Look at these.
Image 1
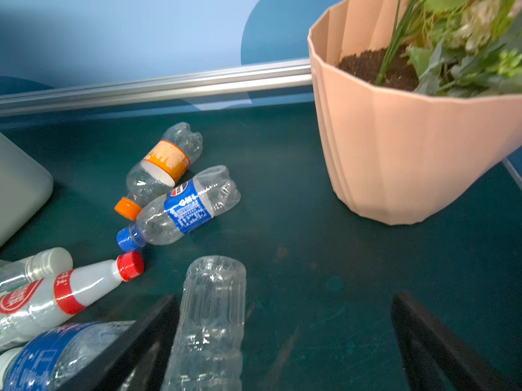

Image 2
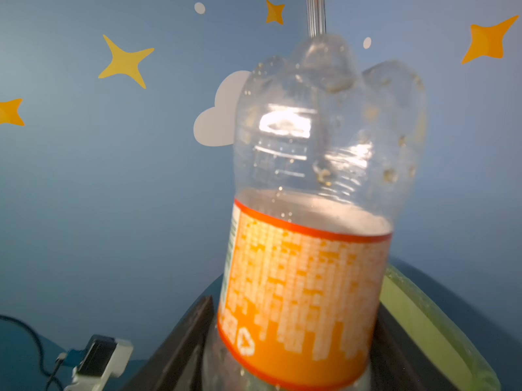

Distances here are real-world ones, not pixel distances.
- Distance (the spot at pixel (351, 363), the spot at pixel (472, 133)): 39.9 cm
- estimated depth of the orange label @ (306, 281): 5.9 cm
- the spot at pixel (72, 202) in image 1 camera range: 40.8 cm
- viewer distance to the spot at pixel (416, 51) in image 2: 33.8 cm
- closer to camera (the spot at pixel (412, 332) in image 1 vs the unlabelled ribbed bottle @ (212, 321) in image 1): the spot at pixel (412, 332) in image 1
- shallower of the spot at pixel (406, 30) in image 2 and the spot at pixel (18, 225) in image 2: the spot at pixel (406, 30) in image 2
